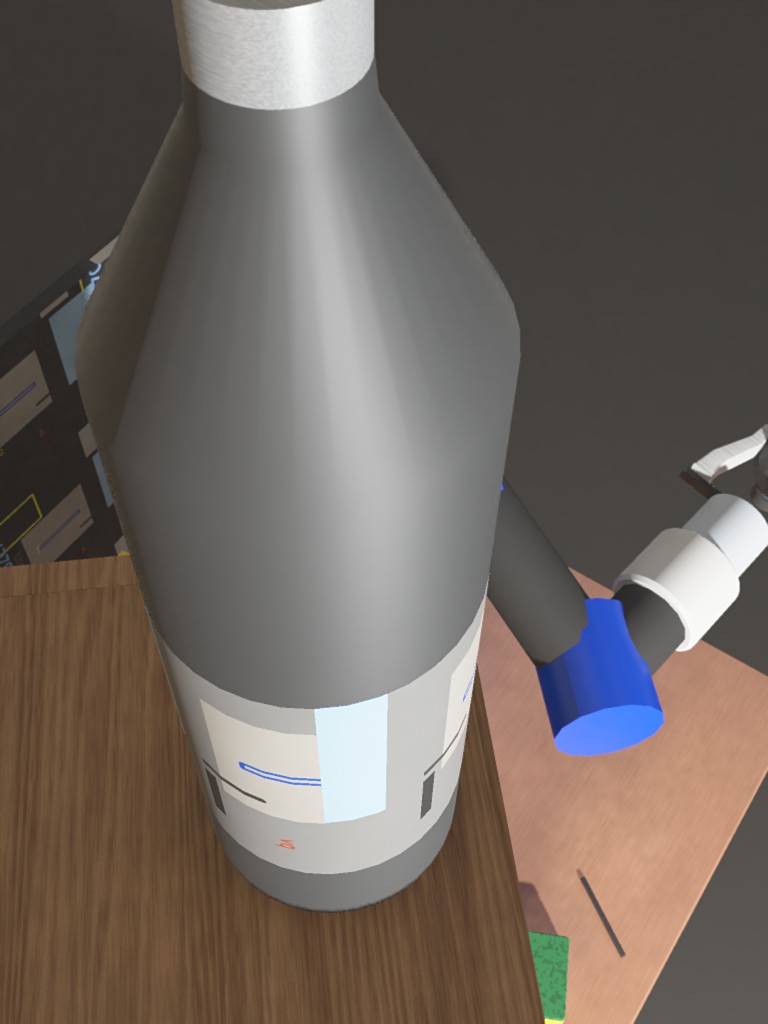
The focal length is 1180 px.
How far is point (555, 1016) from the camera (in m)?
0.933
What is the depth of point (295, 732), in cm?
28.3
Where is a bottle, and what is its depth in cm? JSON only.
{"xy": [305, 448], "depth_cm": 20.4}
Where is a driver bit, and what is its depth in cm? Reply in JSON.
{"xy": [603, 917], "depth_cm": 100.2}
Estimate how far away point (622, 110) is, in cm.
303.2
